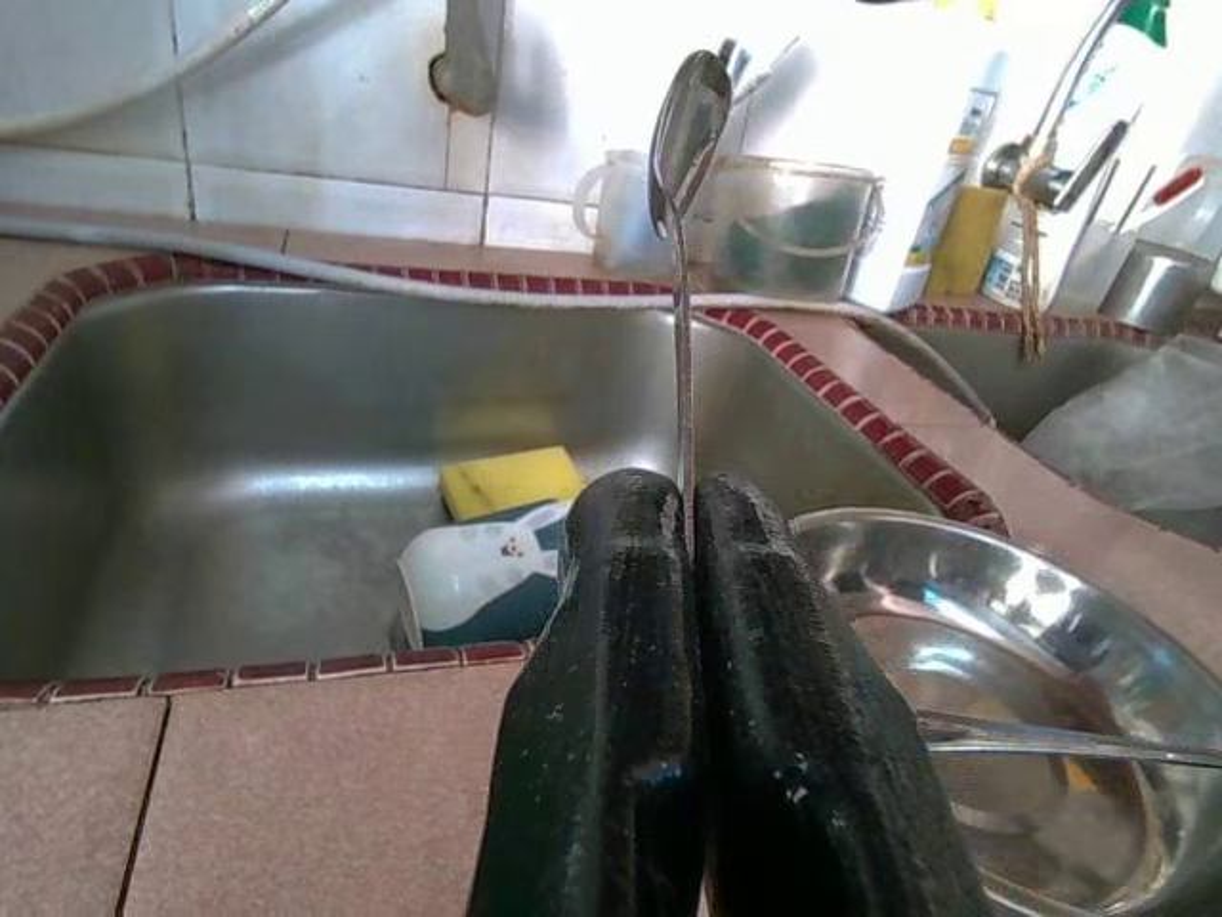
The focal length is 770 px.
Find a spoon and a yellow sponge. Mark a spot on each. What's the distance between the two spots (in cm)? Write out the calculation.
Spoon: pixel (694, 113), depth: about 16.0 cm
Yellow sponge: pixel (485, 486), depth: about 51.0 cm
Offset in the image plane: about 13.8 cm
Depth offset = 51.0 - 16.0 = 35.0 cm
Total distance = sqrt(offset in the image plane^2 + depth offset^2) = sqrt(13.8^2 + 35.0^2) = 37.6 cm
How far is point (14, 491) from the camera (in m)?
0.289
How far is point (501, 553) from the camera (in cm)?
40.2
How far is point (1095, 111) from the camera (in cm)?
61.6
